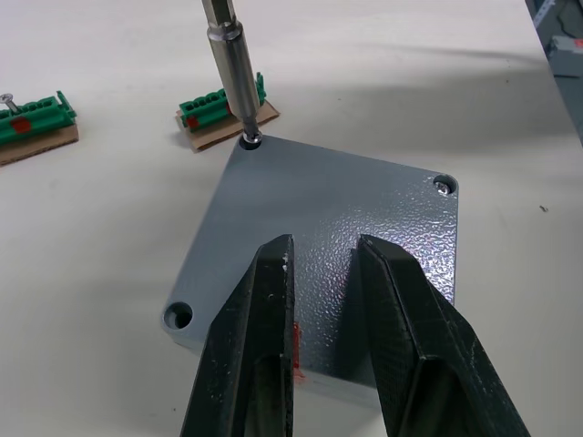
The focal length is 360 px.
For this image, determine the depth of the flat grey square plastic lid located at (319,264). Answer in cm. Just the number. 10.2
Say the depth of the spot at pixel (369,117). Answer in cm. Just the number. 22.6
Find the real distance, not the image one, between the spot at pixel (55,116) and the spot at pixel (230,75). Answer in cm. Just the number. 15.2
